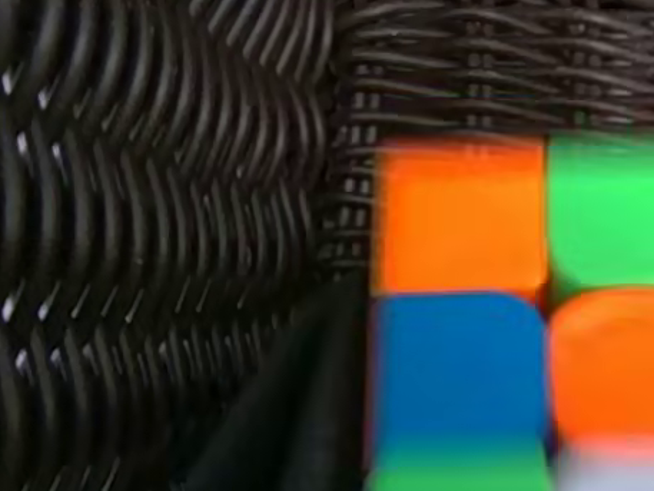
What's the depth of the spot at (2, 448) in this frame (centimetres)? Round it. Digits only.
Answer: 11
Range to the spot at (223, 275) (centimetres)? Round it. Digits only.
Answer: 16
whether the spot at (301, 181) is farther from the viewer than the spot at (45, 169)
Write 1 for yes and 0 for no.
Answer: 1
